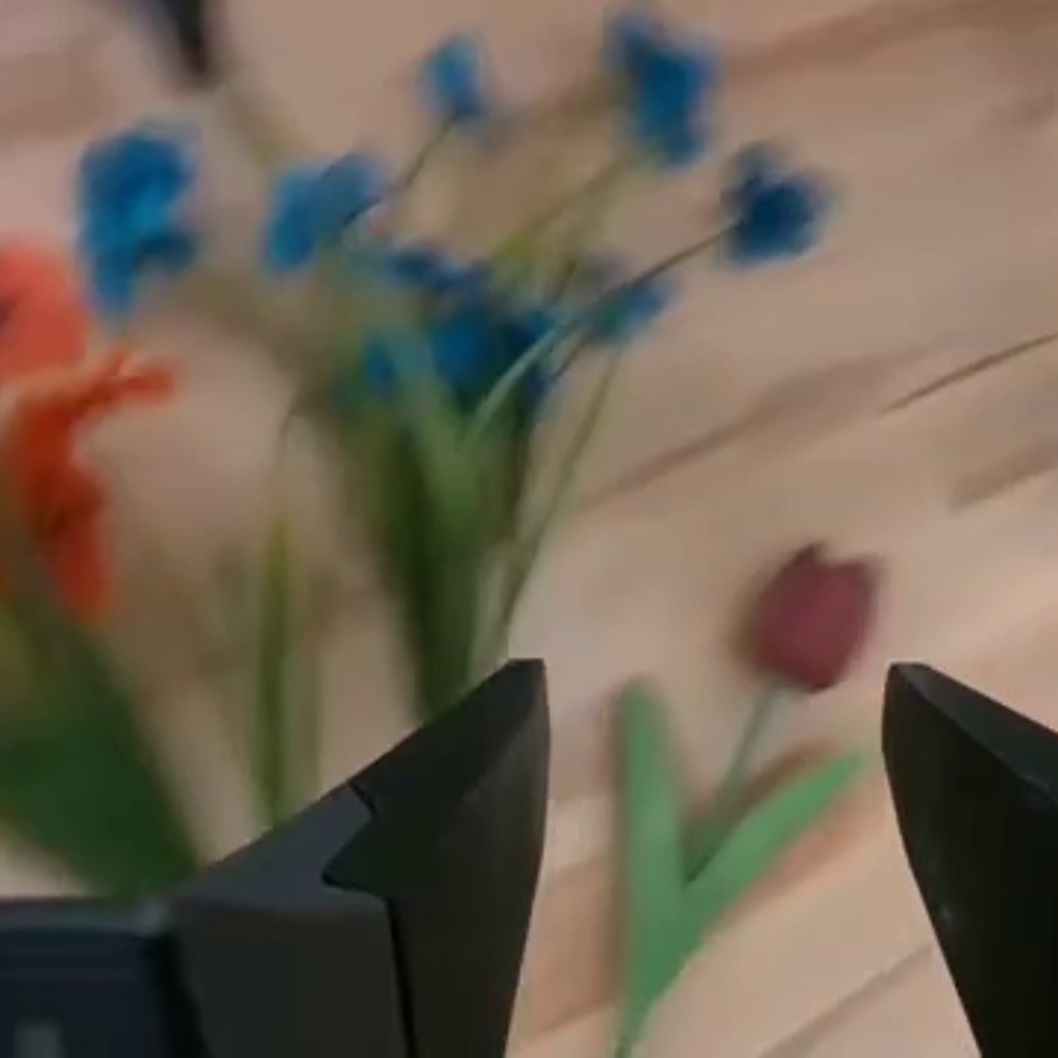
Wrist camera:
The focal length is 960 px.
how far away is the dark red bud seen at x=809, y=618 from the camera in this shot
Tell me briefly.
The distance between the lens and the dark red bud seen at x=809, y=618 is 0.356 meters.
Measure the width of the dark red bud seen at x=809, y=618 from the image. Tell me briefly.
Edge to edge, the dark red bud seen at x=809, y=618 spans 0.045 meters.
